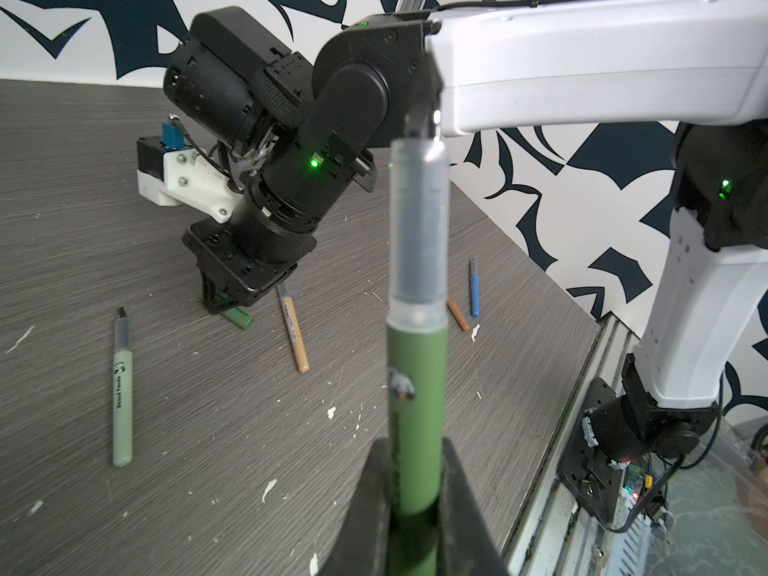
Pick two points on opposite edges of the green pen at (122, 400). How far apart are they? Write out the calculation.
Real size ≈ 12.1 cm
Endpoints: (122, 307), (123, 465)
Apparent size = √((123 − 122)² + (465 − 307)²) = 158 px
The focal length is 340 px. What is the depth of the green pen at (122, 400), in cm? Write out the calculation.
Distance from the camera = focal length × real size ÷ apparent size = 340 × 12.1 ÷ 158 = 26.0 cm
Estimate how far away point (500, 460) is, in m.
0.372
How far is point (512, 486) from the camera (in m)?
0.358
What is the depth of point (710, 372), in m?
0.325
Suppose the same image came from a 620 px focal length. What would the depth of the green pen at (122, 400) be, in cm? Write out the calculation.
Distance from the camera = focal length × real size ÷ apparent size = 620 × 12.1 ÷ 158 = 47.5 cm
